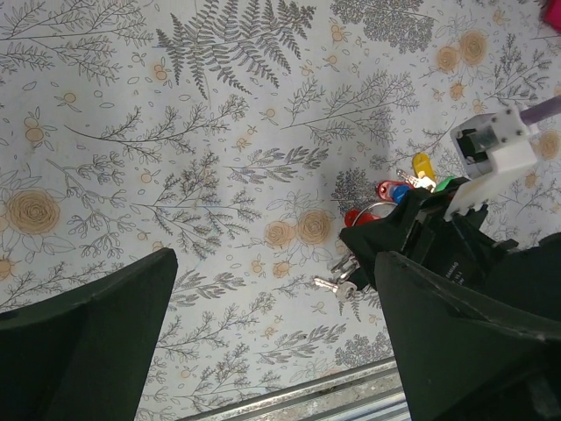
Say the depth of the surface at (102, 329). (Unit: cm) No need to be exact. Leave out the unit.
9
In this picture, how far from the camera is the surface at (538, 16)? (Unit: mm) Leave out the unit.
426
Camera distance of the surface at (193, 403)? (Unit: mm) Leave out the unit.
356
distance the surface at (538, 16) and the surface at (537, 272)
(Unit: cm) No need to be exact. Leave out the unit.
43
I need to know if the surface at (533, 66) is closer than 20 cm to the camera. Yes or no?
No.
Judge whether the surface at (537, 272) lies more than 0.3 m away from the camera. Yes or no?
No.
